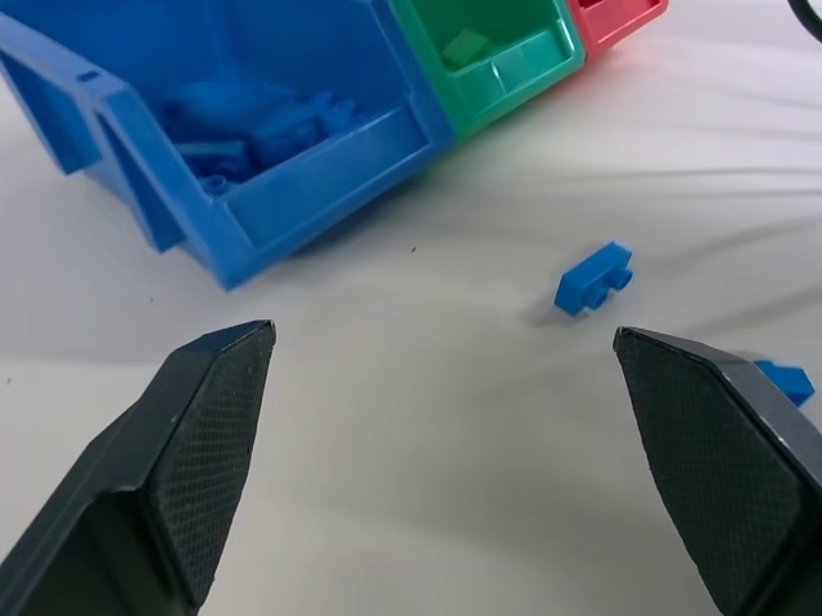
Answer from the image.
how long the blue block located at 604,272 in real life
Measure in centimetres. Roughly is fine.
4 centimetres
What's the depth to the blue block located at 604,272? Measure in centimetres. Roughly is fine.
19 centimetres
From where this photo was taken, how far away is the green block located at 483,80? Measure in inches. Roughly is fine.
10 inches
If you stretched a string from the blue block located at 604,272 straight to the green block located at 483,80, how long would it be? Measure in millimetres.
118 millimetres
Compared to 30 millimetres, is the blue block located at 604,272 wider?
Nope
